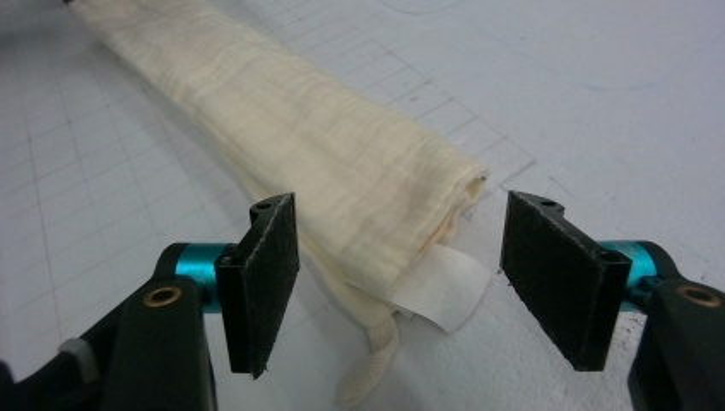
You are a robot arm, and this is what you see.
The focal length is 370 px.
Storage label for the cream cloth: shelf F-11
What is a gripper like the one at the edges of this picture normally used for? Grasping and picking up objects
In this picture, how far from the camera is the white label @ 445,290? 143 millimeters
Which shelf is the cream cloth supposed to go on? The cream cloth should go on shelf F-11.
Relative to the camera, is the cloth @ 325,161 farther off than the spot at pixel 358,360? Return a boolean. true
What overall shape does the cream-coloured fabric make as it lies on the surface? It makes a long, narrow strip, roughly like a rectangle.
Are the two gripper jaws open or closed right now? The jaws are open, with a gap between them.
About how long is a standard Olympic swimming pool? 50 metres
